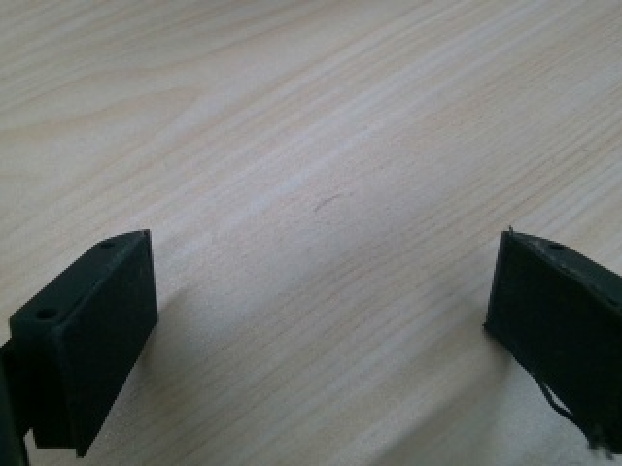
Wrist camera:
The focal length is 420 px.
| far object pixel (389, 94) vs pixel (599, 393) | Pixel (389, 94). |
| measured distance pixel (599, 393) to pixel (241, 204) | 3.5 in. |
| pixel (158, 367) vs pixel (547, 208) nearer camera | Pixel (158, 367). |
